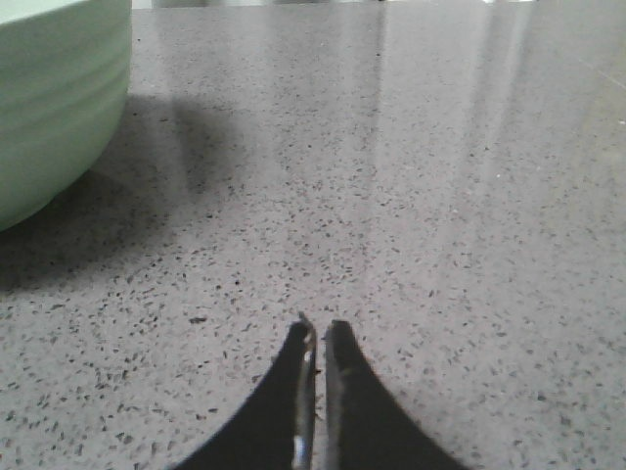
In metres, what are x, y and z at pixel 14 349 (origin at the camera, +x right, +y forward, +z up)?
(-0.104, 0.166, -0.043)

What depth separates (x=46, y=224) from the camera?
0.732 ft

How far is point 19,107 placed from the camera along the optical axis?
158 millimetres

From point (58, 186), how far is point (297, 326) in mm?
147

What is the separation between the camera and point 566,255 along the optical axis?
0.205 metres

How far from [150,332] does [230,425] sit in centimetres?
10.8

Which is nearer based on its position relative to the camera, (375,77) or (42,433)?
(42,433)

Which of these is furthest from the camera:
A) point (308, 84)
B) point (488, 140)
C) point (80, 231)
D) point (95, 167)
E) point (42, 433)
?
point (308, 84)

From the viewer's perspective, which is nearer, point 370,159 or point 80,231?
point 80,231

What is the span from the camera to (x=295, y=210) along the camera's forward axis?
23.3 cm

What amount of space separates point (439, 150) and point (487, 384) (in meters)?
0.160

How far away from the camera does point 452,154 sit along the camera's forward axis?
27.7cm

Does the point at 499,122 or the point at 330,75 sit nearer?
the point at 499,122

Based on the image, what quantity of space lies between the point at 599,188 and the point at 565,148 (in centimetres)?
4.3

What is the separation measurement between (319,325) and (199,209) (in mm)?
95

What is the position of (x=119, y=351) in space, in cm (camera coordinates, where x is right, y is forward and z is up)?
(-6.7, 16.5, -4.3)

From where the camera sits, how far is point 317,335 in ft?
0.338

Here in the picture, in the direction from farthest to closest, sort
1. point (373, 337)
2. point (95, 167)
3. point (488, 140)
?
point (488, 140) → point (95, 167) → point (373, 337)

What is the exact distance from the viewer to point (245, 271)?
0.197 meters

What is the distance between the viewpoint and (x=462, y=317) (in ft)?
0.580

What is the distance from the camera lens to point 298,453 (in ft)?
0.213

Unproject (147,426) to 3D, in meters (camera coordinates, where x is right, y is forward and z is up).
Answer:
(-0.050, 0.142, -0.059)

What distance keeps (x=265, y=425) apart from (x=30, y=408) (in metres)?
0.112
